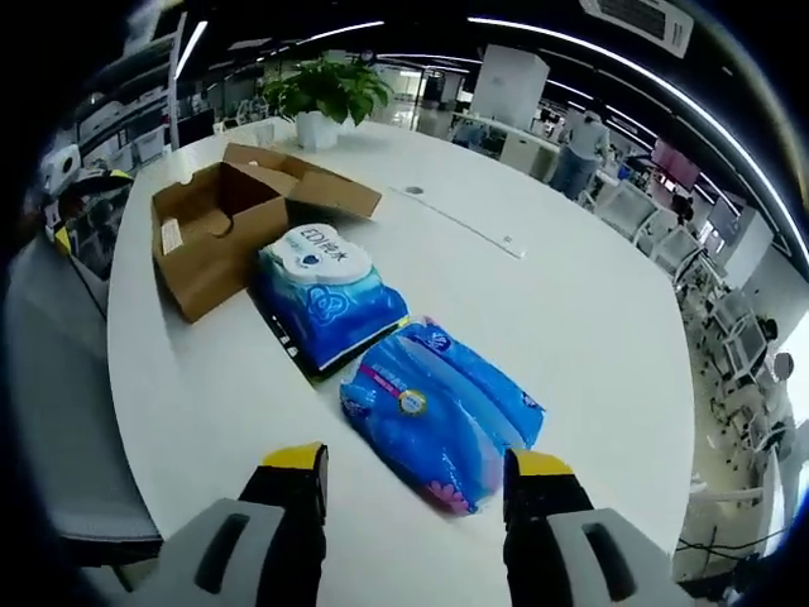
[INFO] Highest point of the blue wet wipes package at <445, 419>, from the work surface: 59 mm
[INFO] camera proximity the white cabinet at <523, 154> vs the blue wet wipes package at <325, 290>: The blue wet wipes package
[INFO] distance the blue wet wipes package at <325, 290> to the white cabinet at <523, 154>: 3195 mm
